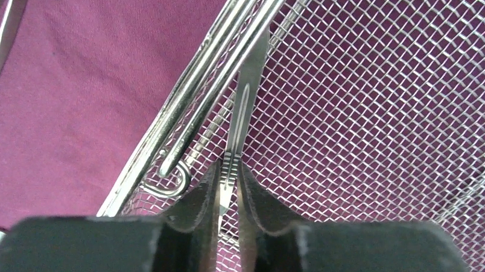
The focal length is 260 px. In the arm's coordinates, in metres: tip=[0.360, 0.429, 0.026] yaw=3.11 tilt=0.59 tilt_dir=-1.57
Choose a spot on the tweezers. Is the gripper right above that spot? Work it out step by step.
Tweezers: pixel (2, 37)
Spot straight below the gripper: (228, 162)
Offset right in the image: about -0.117 m
Offset up in the image: about 0.070 m
Image right, in the arm's axes = (cos(yaw), sin(yaw)) = (cos(3.11), sin(3.11)) = (-1.000, 0.032)
Image up, in the arm's axes = (-sin(yaw), cos(yaw)) = (-0.032, -1.000)
Move = offset right * image right + offset up * image up = -0.117 * (-1.000, 0.032) + 0.070 * (-0.032, -1.000) = (0.115, -0.074) m
Goal = tip + move = (0.360, 0.429) + (0.115, -0.074) = (0.475, 0.355) m
Distance to move = sqrt(0.115^2 + (-0.074)^2) = 0.137 m
Lined up (within 0.02 m)? 0.137 >= 0.02, so no
